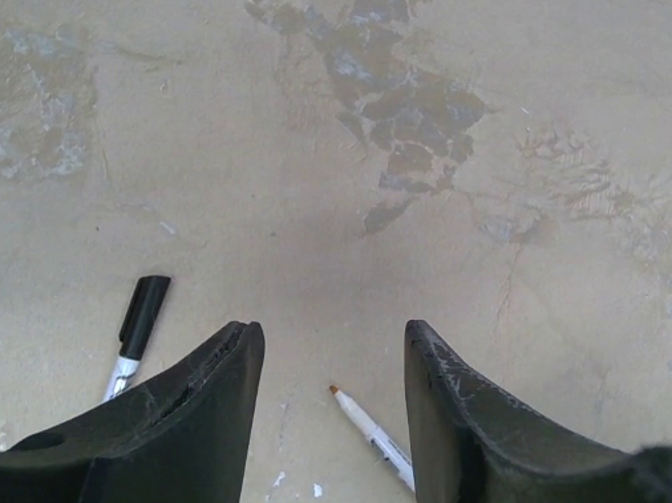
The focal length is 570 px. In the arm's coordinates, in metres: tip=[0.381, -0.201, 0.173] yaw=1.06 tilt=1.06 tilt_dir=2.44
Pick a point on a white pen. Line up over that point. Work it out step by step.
White pen: pixel (373, 431)
Where the gripper would land: (244, 337)
Offset right in the image ~ 0.070 m
Offset up in the image ~ -0.050 m
Image right, in the arm's axes = (cos(yaw), sin(yaw)) = (cos(1.06), sin(1.06)) = (0.489, 0.872)
Image up, in the arm's axes = (-sin(yaw), cos(yaw)) = (-0.872, 0.489)
Move = offset right * image right + offset up * image up = 0.070 * (0.489, 0.872) + (-0.050) * (-0.872, 0.489) = (0.078, 0.037) m
New position = tip + move = (0.381, -0.201) + (0.078, 0.037) = (0.459, -0.164) m
Distance to move = sqrt(0.078**2 + 0.037**2) = 0.086 m
Lined up before moving (within 0.02 m)? 0.086 >= 0.02, so no
